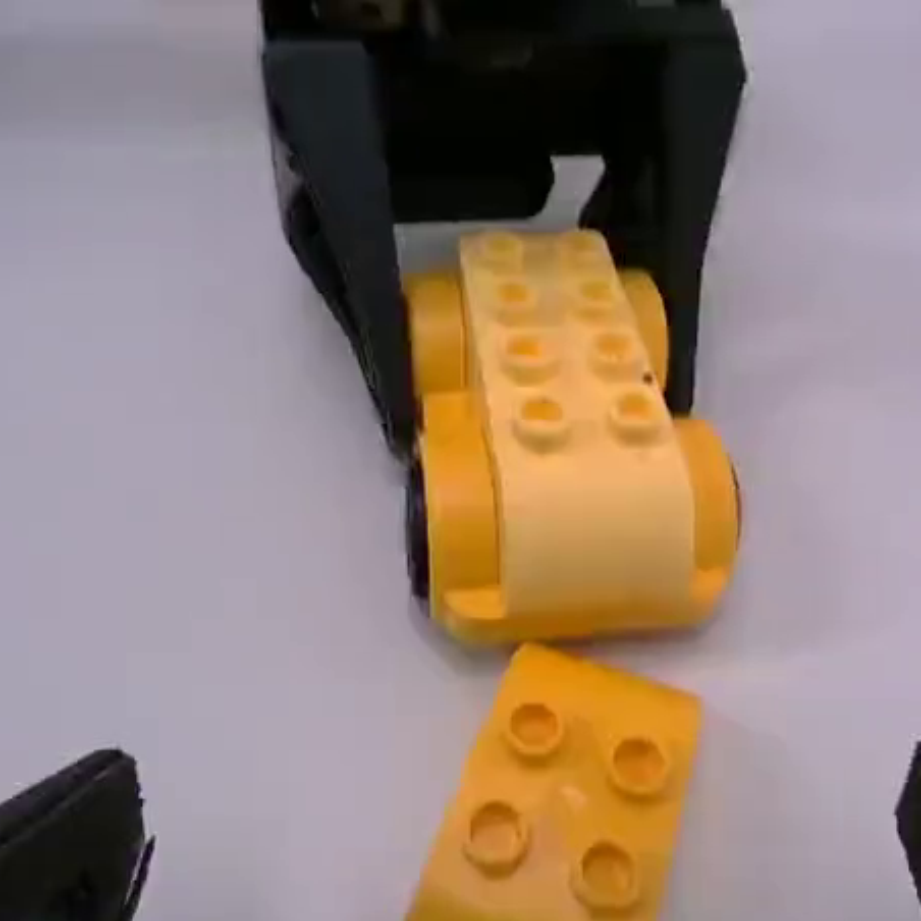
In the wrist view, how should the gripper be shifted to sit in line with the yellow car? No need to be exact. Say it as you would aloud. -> right eleven millimetres, up two millimetres
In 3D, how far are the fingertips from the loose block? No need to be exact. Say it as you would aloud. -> twenty-six millimetres
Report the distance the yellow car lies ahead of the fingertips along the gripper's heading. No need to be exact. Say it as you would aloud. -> forty-eight millimetres
